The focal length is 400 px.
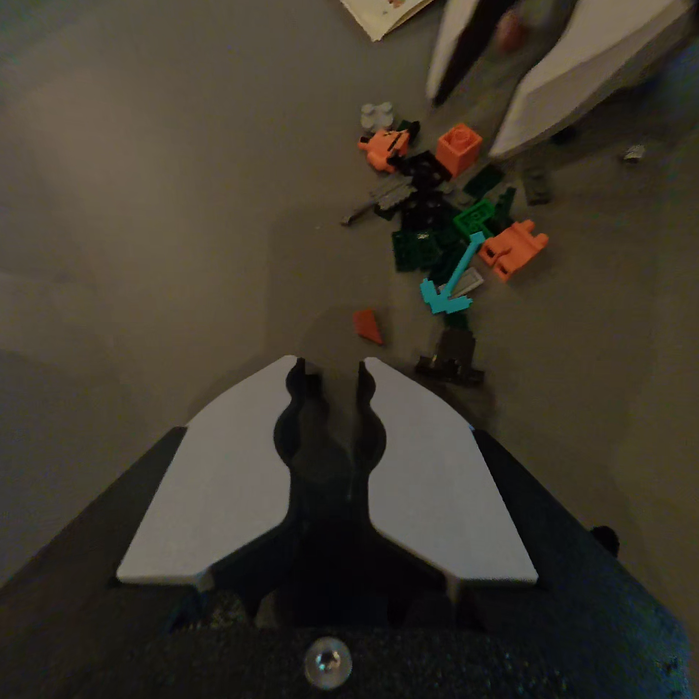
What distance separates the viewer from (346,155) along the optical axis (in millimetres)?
184

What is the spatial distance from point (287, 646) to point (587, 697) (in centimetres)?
3.6

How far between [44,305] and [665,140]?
0.27 m

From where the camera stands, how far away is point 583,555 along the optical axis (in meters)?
0.07

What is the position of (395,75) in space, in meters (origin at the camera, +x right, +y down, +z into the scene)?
(0.019, -0.124, 0.198)

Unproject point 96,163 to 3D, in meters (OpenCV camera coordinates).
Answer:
(-0.119, -0.085, 0.190)

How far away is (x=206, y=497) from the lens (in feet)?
0.24

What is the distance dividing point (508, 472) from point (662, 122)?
18.0cm

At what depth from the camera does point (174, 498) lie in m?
0.07

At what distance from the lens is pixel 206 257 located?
0.17 metres

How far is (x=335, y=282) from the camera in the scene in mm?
163

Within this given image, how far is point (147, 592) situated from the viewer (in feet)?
0.18

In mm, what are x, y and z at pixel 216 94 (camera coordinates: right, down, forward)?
(-65, -119, 201)

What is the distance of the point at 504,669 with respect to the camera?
0.05 metres

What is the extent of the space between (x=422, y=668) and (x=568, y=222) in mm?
168

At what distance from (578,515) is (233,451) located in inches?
4.48

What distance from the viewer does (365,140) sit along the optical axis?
0.584 ft
